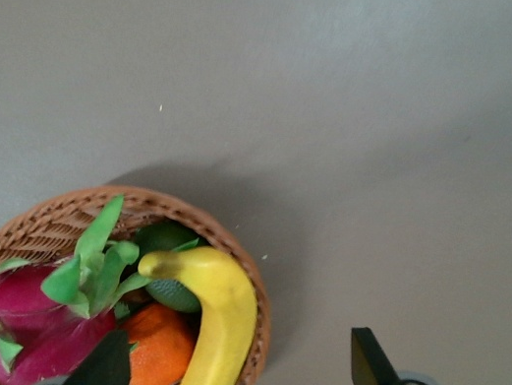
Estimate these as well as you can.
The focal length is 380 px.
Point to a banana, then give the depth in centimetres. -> (212, 334), 28.7 cm
